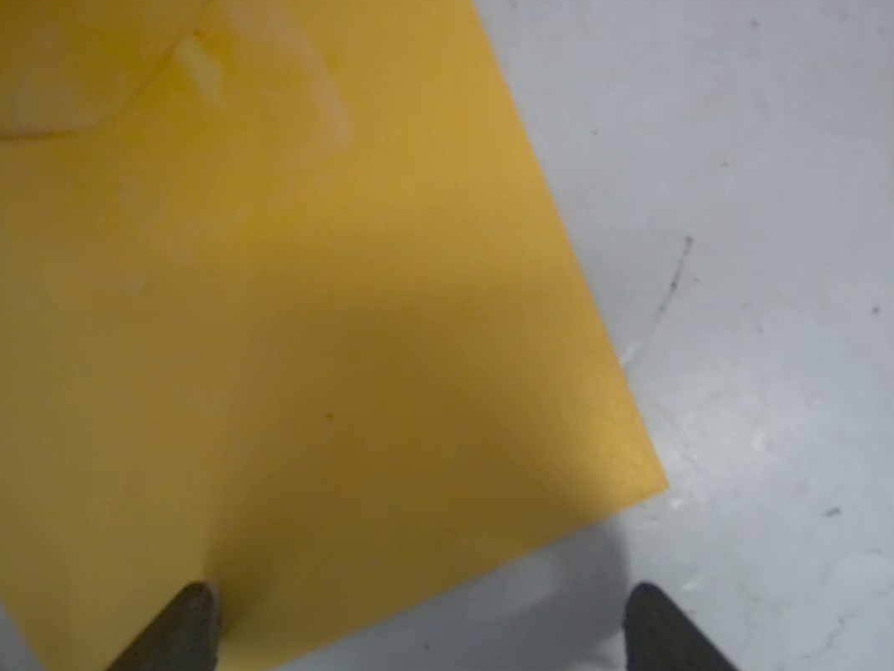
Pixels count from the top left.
[request] What is the depth gap between the gripper fingertips and the envelope at (157,280), along the approach direction only?
[reply] 1.6cm
[request] Left or right of the gripper: the envelope at (157,280)?
[A] right
[B] left
[reply] B
